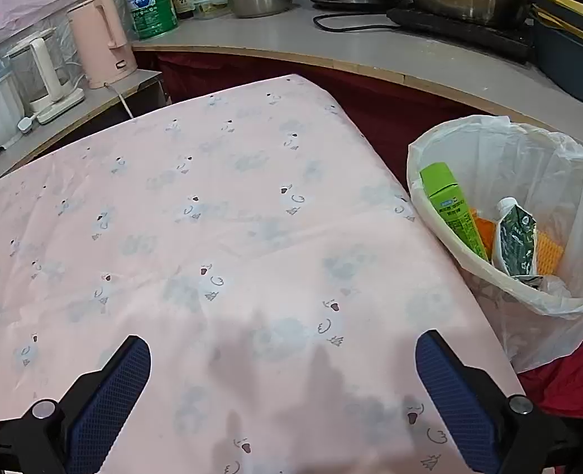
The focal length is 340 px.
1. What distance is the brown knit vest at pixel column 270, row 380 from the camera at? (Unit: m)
This photo doesn't show any brown knit vest.
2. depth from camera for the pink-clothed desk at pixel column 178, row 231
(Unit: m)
0.294 meters from the camera.
